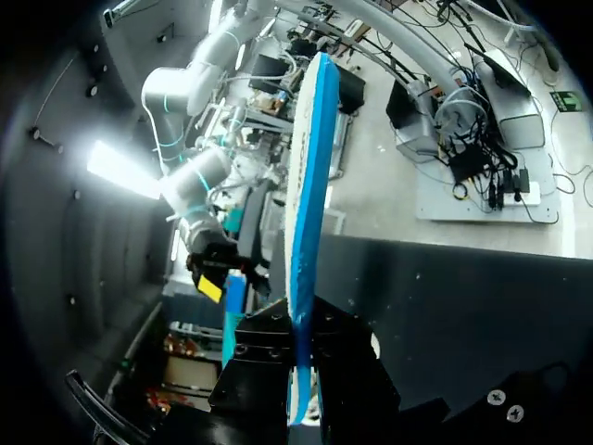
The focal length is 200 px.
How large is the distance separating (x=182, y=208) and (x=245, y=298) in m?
1.281

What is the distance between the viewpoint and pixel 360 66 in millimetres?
1835

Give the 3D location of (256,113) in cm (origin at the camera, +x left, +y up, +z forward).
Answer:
(46.4, 117.5, 174.4)

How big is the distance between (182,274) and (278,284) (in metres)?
4.758

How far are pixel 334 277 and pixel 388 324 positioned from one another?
171mm

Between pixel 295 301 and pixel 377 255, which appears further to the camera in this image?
pixel 377 255

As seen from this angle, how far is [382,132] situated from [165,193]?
1.582 metres

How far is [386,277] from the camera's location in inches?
10.50

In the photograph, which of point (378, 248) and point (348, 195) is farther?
point (348, 195)

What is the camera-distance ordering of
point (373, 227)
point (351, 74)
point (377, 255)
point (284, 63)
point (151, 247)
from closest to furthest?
point (377, 255)
point (373, 227)
point (284, 63)
point (351, 74)
point (151, 247)

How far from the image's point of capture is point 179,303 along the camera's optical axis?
144.0cm

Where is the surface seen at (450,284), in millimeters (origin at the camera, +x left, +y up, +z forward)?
(-172, -65, 170)

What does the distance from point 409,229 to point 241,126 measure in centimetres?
162.0

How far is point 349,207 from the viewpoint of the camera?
1.616 m

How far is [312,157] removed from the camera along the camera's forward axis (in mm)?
65

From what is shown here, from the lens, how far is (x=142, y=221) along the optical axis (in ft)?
10.210

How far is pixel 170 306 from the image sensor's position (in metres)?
1.406

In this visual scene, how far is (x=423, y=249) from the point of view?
219mm

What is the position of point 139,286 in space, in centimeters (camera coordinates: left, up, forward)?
(375.3, -135.8, 324.4)

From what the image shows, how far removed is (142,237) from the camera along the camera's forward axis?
10.582 feet

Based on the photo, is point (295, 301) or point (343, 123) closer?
point (295, 301)

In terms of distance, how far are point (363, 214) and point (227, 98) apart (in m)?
5.095

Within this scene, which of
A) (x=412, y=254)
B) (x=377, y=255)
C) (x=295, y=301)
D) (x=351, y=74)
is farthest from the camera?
(x=351, y=74)
